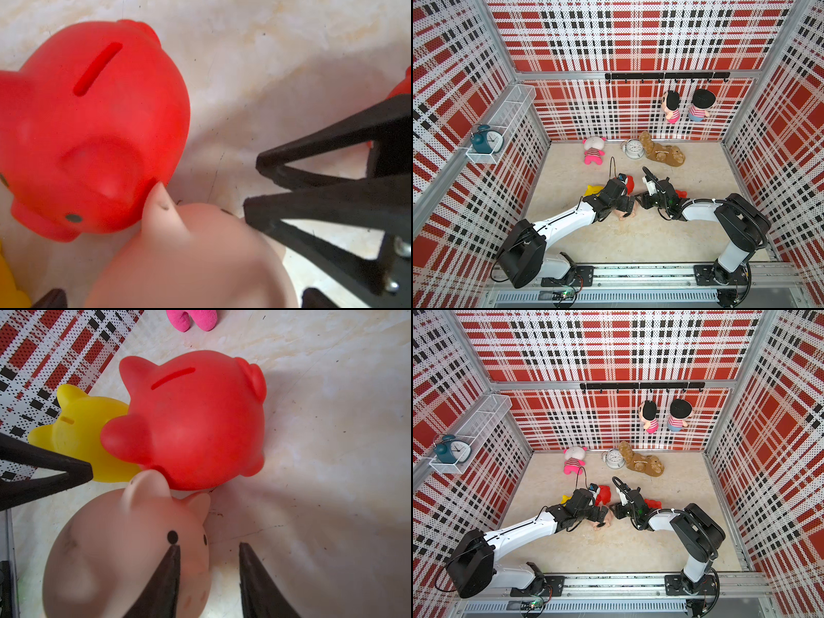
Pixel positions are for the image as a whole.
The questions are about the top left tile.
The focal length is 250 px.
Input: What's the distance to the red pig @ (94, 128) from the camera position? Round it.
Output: 10 cm
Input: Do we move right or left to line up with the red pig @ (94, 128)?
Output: left
